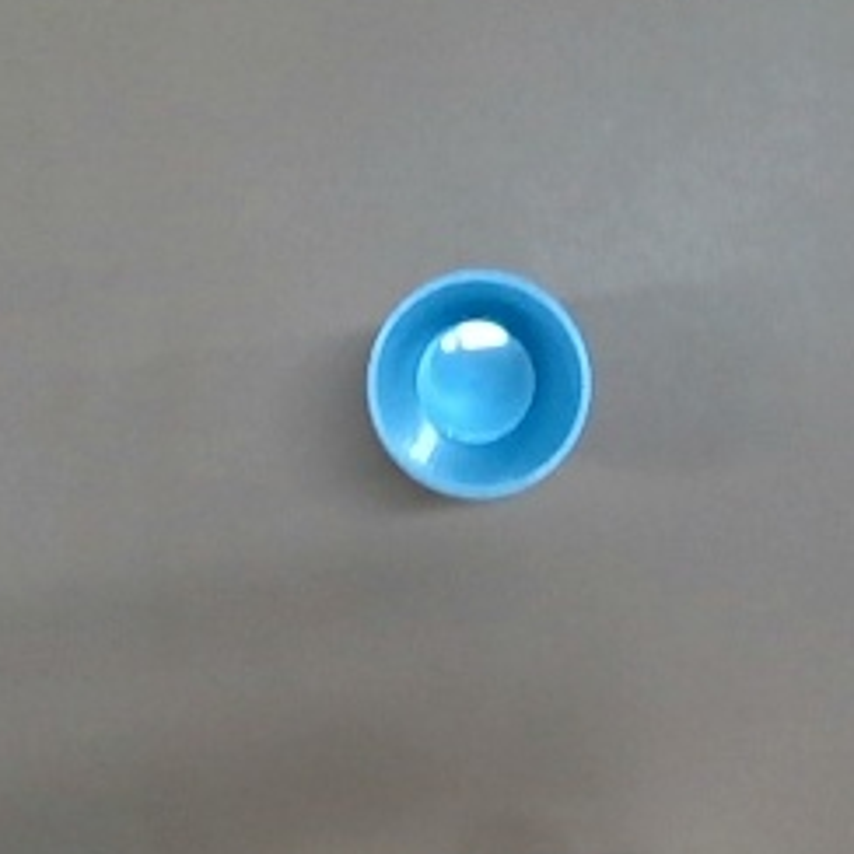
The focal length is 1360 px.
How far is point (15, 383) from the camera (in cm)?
60.1
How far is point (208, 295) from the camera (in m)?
0.60
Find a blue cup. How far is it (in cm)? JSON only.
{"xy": [481, 369], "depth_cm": 58.2}
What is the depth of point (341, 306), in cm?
59.7
